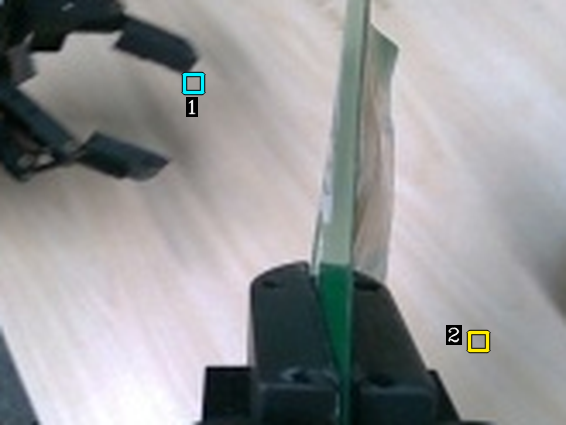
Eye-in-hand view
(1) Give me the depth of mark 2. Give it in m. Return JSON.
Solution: {"estimate_m": 0.346}
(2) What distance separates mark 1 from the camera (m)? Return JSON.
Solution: {"estimate_m": 0.456}
